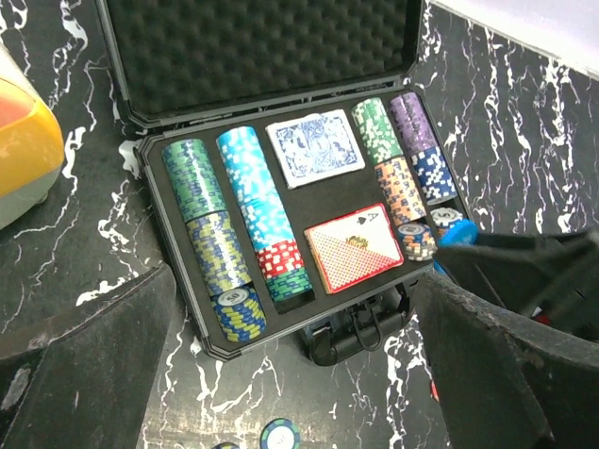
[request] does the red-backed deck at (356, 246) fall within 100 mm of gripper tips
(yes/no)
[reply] no
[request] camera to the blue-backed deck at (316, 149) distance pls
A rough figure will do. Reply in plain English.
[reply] Close to 407 mm.
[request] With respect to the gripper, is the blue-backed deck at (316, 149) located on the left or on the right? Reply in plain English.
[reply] From what I can see, right.
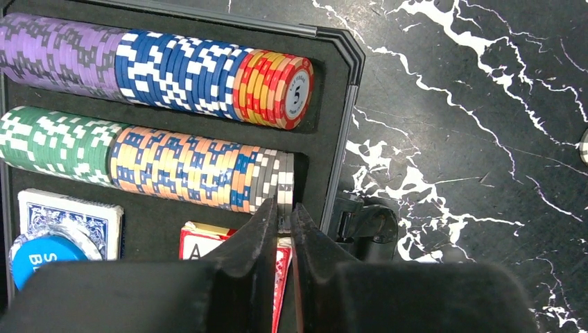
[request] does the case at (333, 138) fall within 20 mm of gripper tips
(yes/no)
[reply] no
